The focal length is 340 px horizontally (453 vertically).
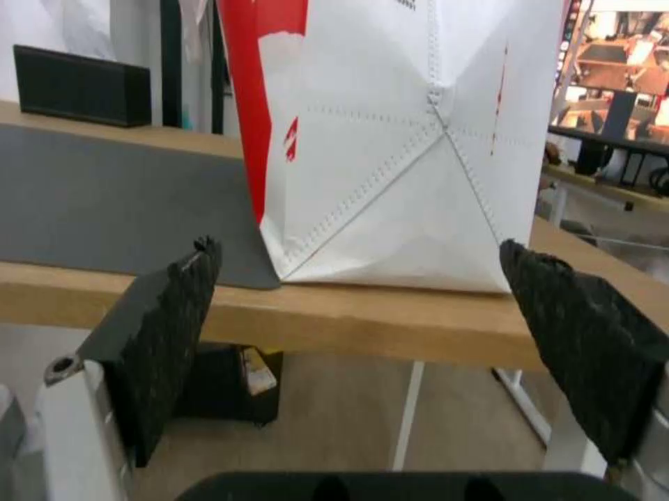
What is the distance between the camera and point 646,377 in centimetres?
7.3

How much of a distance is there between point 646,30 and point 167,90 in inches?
55.92

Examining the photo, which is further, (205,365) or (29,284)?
(205,365)

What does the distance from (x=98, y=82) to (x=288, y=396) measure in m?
1.00

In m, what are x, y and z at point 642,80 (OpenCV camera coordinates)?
(0.932, -0.389, 1.022)

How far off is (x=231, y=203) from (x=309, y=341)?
0.20 meters

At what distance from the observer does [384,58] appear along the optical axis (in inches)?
8.77

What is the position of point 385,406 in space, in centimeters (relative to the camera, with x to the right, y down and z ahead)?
(20.2, 47.9, 139.0)

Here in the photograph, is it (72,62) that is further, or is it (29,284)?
(72,62)

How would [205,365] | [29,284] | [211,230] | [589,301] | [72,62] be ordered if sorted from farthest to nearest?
[205,365] > [72,62] > [211,230] > [29,284] > [589,301]

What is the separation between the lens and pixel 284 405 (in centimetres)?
130.3

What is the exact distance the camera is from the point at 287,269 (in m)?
0.24

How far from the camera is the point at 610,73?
1076 mm

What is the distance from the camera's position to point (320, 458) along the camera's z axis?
3.762 ft

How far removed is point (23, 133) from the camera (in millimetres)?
520

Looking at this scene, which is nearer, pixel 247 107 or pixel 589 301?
pixel 589 301

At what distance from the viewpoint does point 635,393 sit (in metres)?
0.07

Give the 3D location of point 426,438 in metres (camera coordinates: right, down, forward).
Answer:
(0.340, 0.527, 1.264)

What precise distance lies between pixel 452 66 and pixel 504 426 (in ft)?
4.76

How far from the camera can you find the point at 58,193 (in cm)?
33.8

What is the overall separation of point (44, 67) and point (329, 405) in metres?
1.14

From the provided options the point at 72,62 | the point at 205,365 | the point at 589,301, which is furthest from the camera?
the point at 205,365

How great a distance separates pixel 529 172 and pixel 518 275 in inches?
6.46
